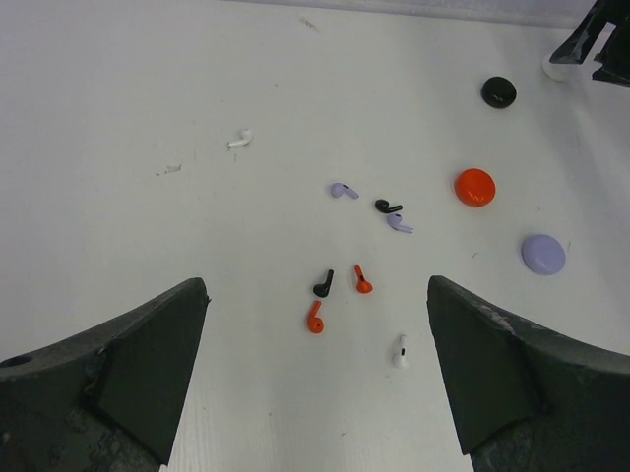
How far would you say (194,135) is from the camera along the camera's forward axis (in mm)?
434

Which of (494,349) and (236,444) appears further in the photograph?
(236,444)

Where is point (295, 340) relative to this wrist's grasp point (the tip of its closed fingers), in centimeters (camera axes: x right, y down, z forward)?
(-2.2, 8.2, 22.1)

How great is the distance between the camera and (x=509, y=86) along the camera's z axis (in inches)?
21.47

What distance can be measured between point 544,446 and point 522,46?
2.290 ft

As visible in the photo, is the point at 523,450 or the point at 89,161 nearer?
the point at 523,450

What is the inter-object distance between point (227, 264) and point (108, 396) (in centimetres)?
30.9

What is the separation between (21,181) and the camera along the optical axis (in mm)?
376

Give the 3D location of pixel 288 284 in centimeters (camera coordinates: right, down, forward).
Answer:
(-3.2, 5.0, 39.0)

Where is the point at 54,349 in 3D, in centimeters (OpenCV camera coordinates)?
(-5.8, 2.5, 8.2)

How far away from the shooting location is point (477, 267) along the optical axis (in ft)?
1.44

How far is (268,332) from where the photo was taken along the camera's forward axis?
0.37m

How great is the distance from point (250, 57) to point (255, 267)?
28.4cm

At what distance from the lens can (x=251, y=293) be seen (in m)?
0.38

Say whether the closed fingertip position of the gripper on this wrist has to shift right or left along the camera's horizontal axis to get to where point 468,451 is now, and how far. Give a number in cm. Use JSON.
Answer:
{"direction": "right", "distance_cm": 4.5}

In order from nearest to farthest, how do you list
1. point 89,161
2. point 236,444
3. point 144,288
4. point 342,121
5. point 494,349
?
point 494,349 → point 236,444 → point 144,288 → point 89,161 → point 342,121

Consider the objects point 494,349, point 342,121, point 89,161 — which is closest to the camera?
point 494,349

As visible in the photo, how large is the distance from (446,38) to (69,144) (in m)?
0.53

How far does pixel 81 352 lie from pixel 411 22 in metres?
0.64

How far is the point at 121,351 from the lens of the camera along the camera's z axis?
8.6 cm

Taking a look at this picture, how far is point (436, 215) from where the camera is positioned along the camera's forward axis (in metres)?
0.46

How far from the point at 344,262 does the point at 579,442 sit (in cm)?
34.6

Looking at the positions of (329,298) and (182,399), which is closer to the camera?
(182,399)

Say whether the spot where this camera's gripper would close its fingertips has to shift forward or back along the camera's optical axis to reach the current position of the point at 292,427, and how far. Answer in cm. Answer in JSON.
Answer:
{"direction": "forward", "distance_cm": 19.2}

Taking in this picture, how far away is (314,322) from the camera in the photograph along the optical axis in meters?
0.37

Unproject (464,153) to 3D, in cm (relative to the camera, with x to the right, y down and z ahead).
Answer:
(18.8, -10.7, 50.2)

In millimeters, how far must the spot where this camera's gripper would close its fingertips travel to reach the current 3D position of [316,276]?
251
